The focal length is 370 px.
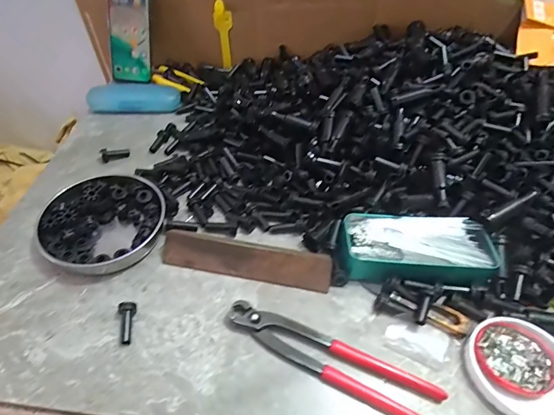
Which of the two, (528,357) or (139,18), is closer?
(528,357)

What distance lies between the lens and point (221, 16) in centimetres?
66.4

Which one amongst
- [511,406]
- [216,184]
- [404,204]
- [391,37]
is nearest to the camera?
[511,406]

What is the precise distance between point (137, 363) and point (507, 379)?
33.2 centimetres

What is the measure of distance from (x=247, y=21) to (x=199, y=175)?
0.343 meters

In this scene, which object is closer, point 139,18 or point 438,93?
point 438,93

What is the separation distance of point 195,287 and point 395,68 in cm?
41.3

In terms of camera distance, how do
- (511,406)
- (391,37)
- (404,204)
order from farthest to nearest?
1. (391,37)
2. (404,204)
3. (511,406)

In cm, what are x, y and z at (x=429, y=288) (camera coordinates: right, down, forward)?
(15.3, 8.2, 38.7)

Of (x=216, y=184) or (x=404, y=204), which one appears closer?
(x=404, y=204)

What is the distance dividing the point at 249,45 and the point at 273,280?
497 mm

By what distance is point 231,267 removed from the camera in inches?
15.83

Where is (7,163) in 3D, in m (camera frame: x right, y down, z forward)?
(-0.646, -0.105, 0.842)

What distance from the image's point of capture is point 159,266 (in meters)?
0.412

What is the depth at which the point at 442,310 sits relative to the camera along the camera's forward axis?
39.4 cm

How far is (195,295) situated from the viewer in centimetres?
38.6

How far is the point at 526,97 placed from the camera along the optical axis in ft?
1.770

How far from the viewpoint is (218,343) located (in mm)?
352

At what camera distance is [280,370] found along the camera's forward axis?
0.340 meters

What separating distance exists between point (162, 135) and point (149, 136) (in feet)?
0.065

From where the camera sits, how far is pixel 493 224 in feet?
1.403

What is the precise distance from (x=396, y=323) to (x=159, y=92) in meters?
0.524

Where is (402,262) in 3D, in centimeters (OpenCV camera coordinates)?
(12.7, 5.6, 39.0)
